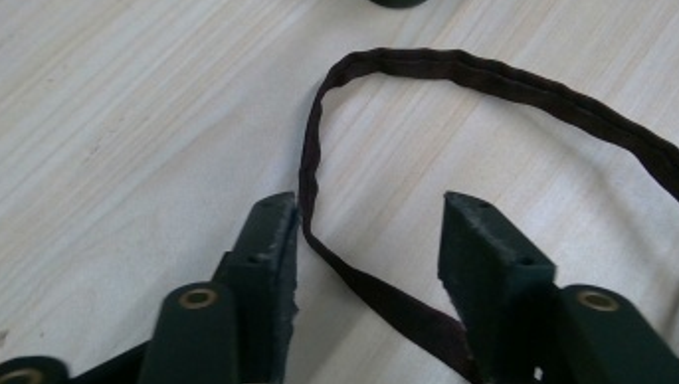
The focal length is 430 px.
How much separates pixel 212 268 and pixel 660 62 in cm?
18.5

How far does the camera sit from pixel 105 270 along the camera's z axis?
13.8 centimetres

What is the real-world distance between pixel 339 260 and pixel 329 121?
5.0cm

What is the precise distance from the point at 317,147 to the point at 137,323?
0.269ft

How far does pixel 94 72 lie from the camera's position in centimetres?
15.7

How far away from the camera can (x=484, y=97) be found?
0.530ft

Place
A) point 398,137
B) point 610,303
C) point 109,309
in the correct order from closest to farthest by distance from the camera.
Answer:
point 610,303, point 109,309, point 398,137

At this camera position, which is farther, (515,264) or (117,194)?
(117,194)

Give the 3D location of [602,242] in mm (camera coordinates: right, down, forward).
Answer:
(91, 17, 148)

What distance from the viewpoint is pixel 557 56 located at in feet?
0.551

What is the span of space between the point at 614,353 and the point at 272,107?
0.127m

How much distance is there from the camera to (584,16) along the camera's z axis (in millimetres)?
174

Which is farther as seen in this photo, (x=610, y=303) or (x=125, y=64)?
(x=125, y=64)

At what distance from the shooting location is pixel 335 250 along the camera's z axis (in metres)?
0.143

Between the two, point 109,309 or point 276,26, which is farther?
point 276,26

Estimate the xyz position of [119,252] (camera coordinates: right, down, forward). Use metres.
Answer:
(-0.073, 0.020, 0.140)

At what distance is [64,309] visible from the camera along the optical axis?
13.4 cm

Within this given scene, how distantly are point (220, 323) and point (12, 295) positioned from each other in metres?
0.113

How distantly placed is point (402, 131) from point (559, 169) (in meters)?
0.058

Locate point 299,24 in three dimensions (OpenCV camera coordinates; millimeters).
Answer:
(-15, -64, 166)

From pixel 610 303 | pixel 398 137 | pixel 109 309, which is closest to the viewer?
pixel 610 303

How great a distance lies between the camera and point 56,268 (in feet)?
0.451

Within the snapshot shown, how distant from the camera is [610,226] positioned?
0.493 feet
